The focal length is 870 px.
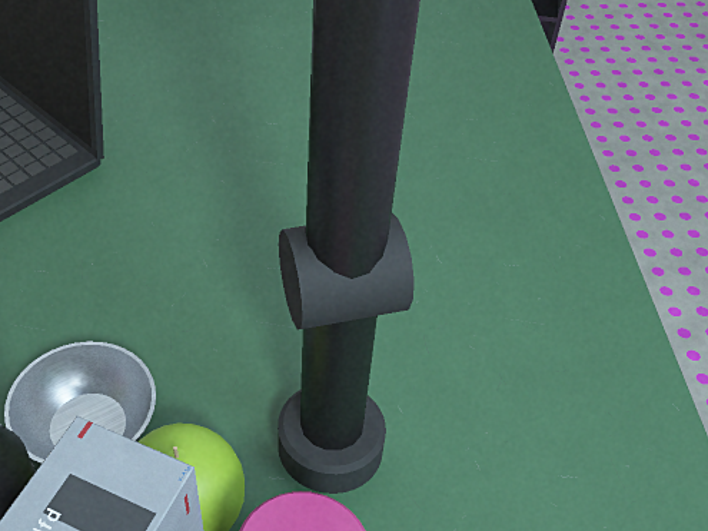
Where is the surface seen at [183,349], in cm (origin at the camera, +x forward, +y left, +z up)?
(69.1, 13.8, -6.9)

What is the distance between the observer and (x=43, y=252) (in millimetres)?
755

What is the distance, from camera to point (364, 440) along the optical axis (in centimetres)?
60.5

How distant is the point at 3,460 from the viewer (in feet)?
1.436

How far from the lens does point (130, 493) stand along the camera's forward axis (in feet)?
1.303

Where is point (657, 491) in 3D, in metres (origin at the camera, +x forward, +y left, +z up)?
(0.636, -0.210, -0.158)

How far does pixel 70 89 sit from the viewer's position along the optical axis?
0.807m

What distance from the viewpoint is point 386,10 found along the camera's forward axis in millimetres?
353

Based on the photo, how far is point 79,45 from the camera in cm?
76.3

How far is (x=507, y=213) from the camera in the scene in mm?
823

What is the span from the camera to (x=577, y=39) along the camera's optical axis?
8.497ft

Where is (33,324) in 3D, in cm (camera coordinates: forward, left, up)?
(69.8, 26.8, -4.9)
